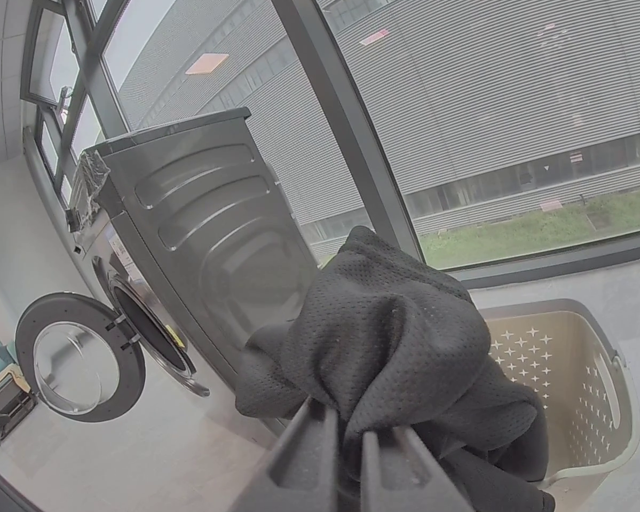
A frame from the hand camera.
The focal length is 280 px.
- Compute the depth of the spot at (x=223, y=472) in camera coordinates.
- 69.9 centimeters
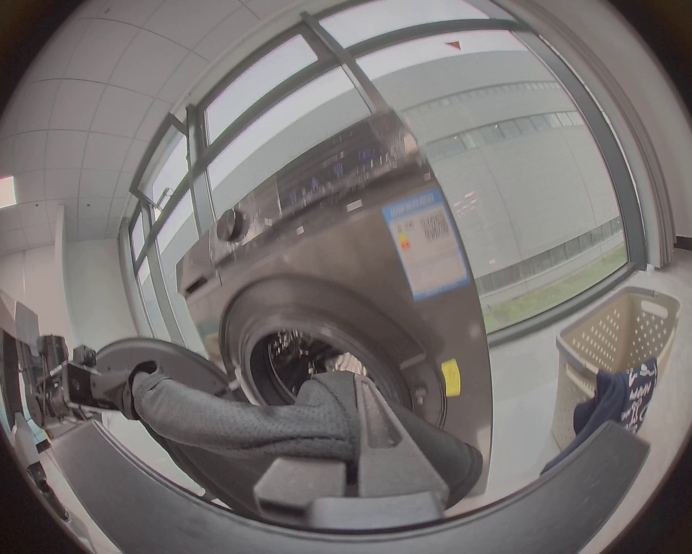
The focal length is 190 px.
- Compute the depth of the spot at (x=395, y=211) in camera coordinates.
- 19.5 centimeters
